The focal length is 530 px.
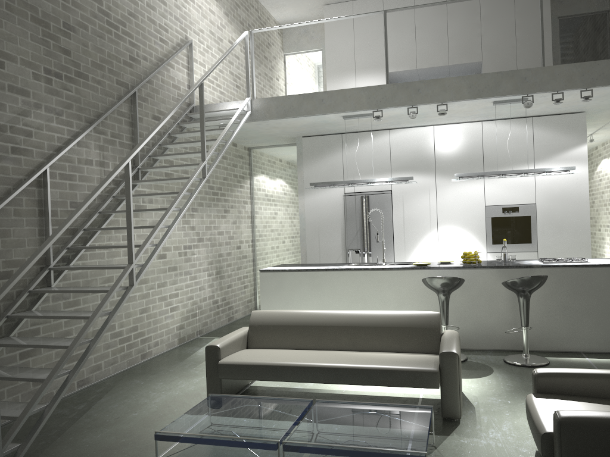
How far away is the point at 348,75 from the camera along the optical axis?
10.6m

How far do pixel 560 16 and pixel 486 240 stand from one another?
5362mm

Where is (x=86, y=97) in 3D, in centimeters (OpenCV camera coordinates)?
(-223, -133, 539)

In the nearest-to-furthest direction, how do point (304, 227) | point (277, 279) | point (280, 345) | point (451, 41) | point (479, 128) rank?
point (280, 345) < point (277, 279) < point (479, 128) < point (304, 227) < point (451, 41)

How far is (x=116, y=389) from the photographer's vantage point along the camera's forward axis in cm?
513

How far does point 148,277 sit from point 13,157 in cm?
229

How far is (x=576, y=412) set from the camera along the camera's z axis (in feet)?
8.53

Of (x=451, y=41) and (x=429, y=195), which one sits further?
(x=451, y=41)

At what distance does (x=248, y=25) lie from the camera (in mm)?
9793

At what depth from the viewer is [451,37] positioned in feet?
32.9

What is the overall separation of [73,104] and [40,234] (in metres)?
1.36

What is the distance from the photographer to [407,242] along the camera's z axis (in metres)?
8.20

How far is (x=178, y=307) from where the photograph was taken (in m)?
7.00

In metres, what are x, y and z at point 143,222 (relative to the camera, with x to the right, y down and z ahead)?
(-1.92, -0.07, 6.31)

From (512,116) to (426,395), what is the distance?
4756 mm

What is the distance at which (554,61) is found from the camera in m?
10.3

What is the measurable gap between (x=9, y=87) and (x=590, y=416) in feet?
15.8

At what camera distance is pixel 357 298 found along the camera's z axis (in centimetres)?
650

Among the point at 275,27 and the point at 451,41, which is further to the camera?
the point at 451,41

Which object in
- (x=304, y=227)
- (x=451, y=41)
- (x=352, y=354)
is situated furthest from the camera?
(x=451, y=41)

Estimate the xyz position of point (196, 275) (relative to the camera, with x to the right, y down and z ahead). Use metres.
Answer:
(-1.55, 0.67, 7.51)

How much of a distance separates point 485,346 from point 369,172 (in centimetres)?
336

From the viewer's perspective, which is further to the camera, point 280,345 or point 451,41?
point 451,41
